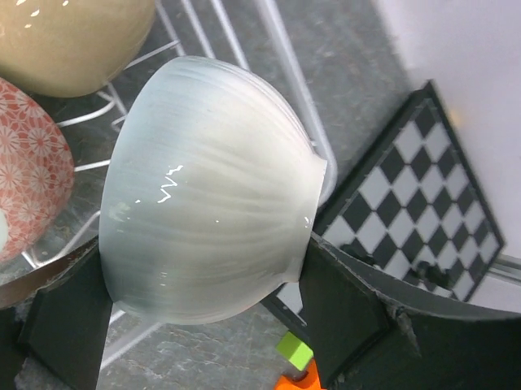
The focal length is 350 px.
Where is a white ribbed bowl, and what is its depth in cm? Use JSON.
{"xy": [210, 203], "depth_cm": 10.9}
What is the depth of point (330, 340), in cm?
10.5
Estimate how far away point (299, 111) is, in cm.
34.7
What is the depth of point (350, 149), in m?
0.38
